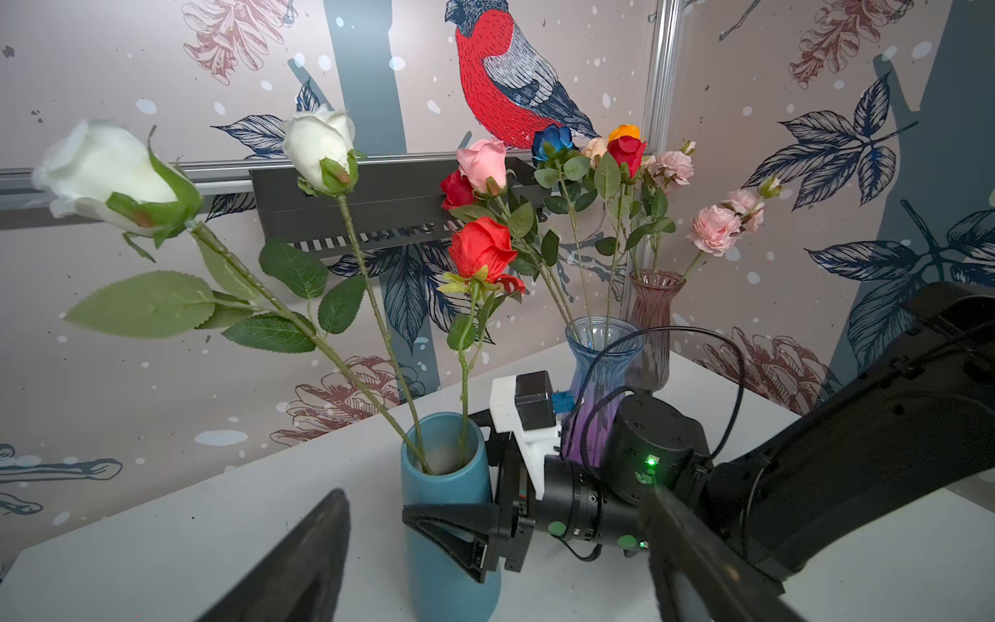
Question: In order to align with the blue vase at column 451, row 597, should the arm translate left or right?
Answer: left

Question: If the gripper moves 20 cm in the direction it points, is it still short of the blue vase at column 451, row 597, or not? True or false?
Answer: False

Question: In the eye-in-hand camera, how far vertically is the blue vase at column 451, row 597 from the gripper's approach line? Use cm.
Answer: 30.4 down

